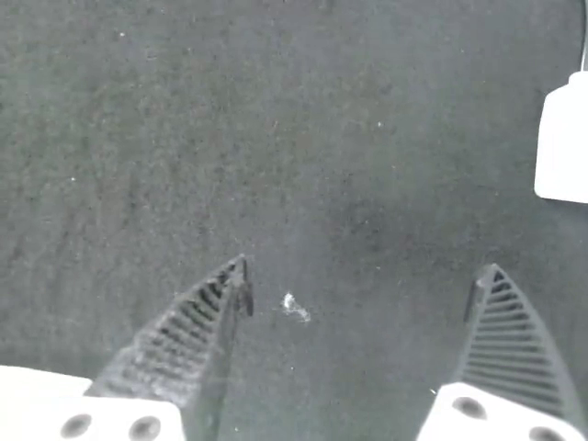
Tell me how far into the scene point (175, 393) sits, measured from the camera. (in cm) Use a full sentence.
Point (175, 393) has a depth from the camera of 8.0 cm.

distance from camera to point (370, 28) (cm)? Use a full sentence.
In this image, the depth of point (370, 28) is roughly 19.7 cm.

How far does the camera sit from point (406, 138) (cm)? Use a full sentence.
Point (406, 138) appears at a camera distance of 19.2 cm.

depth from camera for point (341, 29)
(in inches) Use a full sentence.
The distance between the lens and point (341, 29) is 7.7 in.

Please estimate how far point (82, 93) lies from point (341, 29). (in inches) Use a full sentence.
The direct distance between point (82, 93) and point (341, 29) works out to 4.8 in.

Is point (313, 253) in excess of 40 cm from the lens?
No

